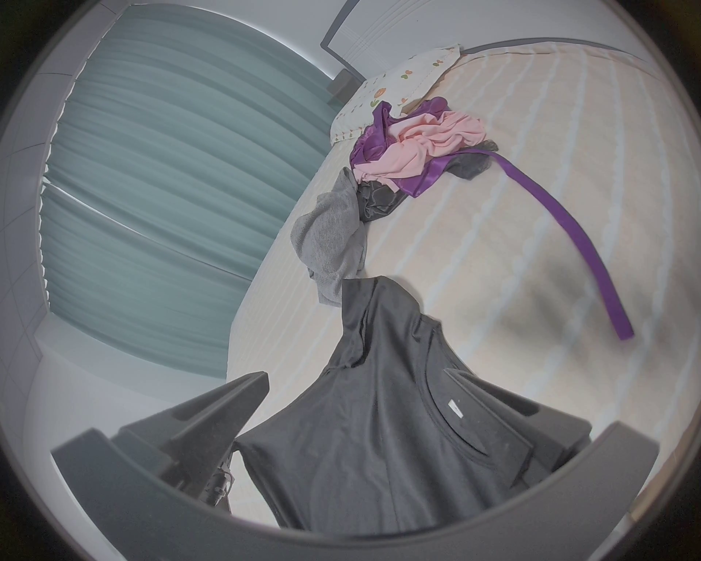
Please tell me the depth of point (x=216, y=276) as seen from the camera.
1.408 m
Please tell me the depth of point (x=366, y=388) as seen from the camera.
0.244 m
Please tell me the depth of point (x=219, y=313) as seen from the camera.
1.597 m
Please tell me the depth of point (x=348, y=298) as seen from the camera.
0.285 m
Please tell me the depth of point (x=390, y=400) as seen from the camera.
0.210 m
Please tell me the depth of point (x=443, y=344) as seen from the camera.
0.196 m
